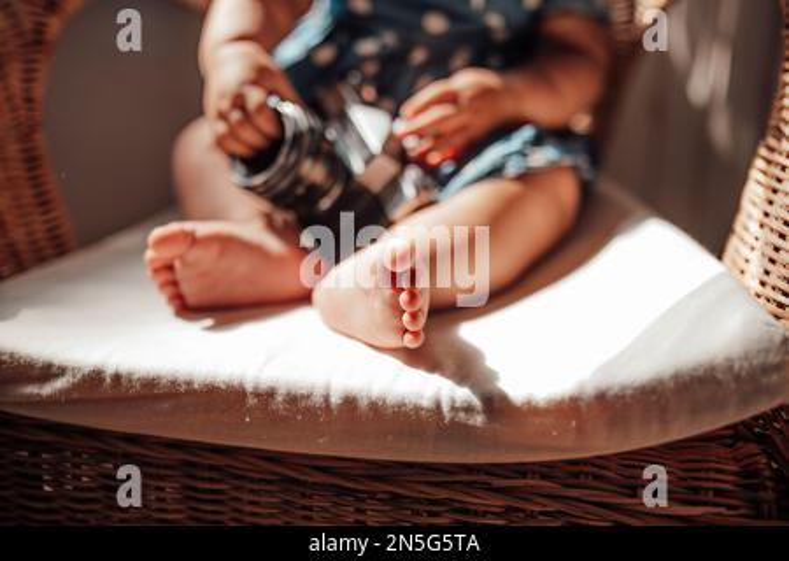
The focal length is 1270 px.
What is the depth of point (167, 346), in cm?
76.1
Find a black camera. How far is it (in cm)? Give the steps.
Location: (335, 165)
Endpoints: (234, 158), (433, 183)
Span in pixels = sqrt((433 - 234)**2 + (183 - 158)**2) = 201 px
Real span ~ 13.8 cm
Depth = focal length * real span / span in pixels = 1270 * 13.8 / 201 = 87.2 cm
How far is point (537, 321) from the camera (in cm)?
77.1
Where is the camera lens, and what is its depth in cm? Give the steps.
Location: (307, 174)
Endpoints: (270, 146), (384, 225)
Span in pixels = sqrt((384 - 270)**2 + (225 - 146)**2) = 139 px
Real span ~ 9.3 cm
Depth = focal length * real span / span in pixels = 1270 * 9.3 / 139 = 85.0 cm
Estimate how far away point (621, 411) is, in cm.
69.8
